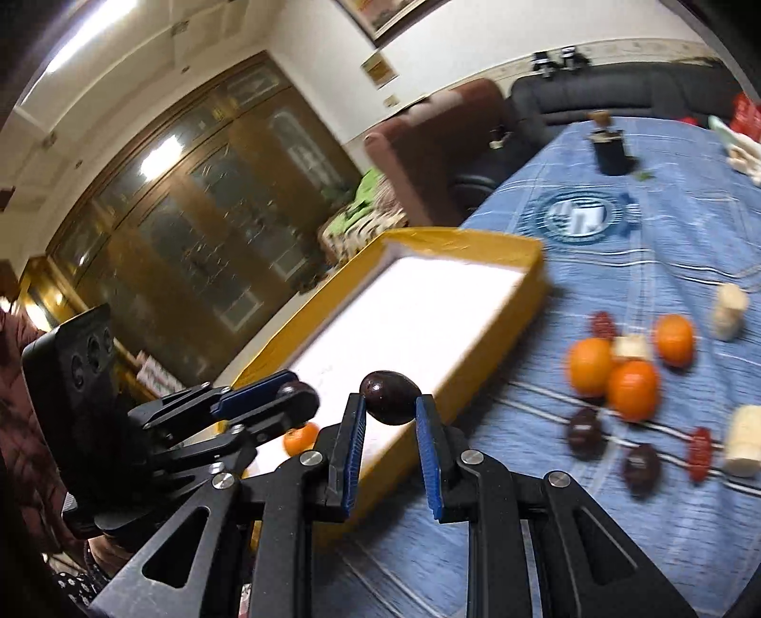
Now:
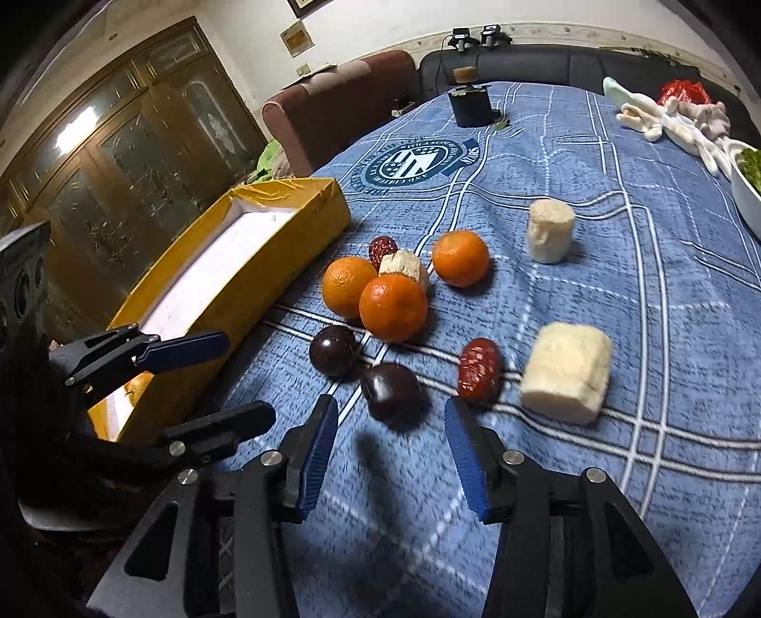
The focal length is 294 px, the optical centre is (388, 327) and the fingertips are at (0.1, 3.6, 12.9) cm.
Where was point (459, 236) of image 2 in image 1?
[676, 321]
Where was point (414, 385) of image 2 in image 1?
[656, 461]
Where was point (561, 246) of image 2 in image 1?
[737, 327]
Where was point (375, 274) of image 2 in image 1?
[609, 354]
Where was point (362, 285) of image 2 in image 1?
[606, 368]
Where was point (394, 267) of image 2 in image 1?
[632, 351]
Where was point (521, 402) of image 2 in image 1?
[724, 467]
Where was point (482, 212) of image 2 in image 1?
[672, 287]
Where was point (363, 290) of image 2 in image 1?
[610, 373]
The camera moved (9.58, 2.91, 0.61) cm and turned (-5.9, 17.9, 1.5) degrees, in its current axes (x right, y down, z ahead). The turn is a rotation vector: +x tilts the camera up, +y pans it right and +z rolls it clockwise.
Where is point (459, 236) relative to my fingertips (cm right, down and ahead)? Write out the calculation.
Same point in image 1: (676, 321)
Lens distortion: too large to triangulate
Depth ≈ 15.2 cm
Right of the camera ≈ 3.9 cm
Down from the camera ≈ -5.0 cm
Offset = (right, down, depth) - fingertips = (3.9, -5.0, 15.2) - (0.1, 3.6, 12.9) = (3.8, -8.6, 2.3) cm
Between the fingers? no
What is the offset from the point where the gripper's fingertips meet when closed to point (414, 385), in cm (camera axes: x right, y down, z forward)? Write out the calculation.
Same point in image 1: (656, 461)
Lens distortion: too large to triangulate
Depth ≈ 12.6 cm
Right of the camera = (x - centre x) · depth / focal length = (414 - 388) · 12.6 / 294 = 1.1 cm
Down from the camera = (y - centre y) · depth / focal length = (385 - 327) · 12.6 / 294 = 2.5 cm
Offset = (right, down, depth) - fingertips = (1.1, 2.5, 12.6) - (0.1, 3.6, 12.9) = (1.0, -1.1, -0.3) cm
Between the fingers? maybe
